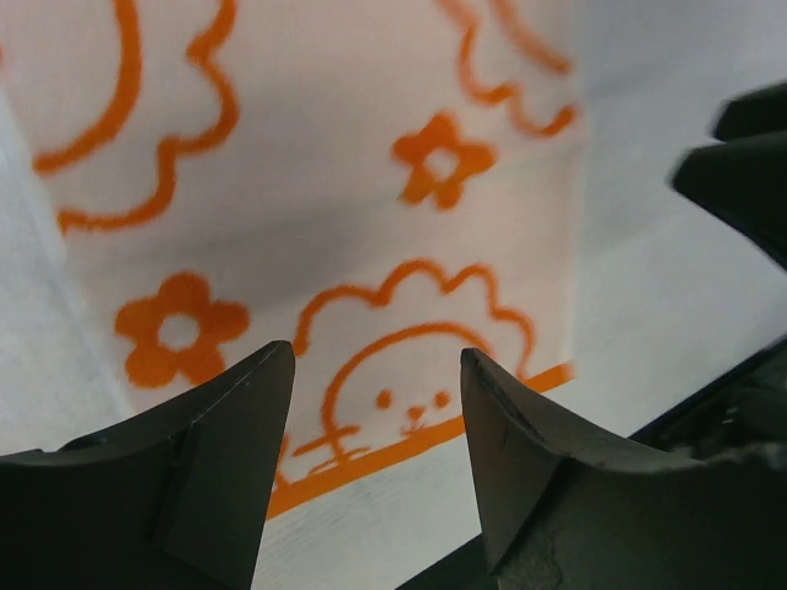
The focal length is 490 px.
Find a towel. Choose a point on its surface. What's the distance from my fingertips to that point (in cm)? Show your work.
Where the fingertips would meet: at (374, 356), depth: about 14.9 cm
Towel: at (340, 178), depth: about 21.2 cm
Ahead = object depth - fingertip depth = 21.2 - 14.9 = 6.3 cm
Right of the fingertips: about -1.7 cm
Down from the fingertips: about -7.0 cm
Straight-line distance = sqrt(ahead^2 + right^2 + down^2) = sqrt(6.3^2 + (-1.7)^2 + (-7.0)^2) = 9.6 cm
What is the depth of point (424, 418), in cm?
27.2
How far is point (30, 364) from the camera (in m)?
0.179
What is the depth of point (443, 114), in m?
0.224
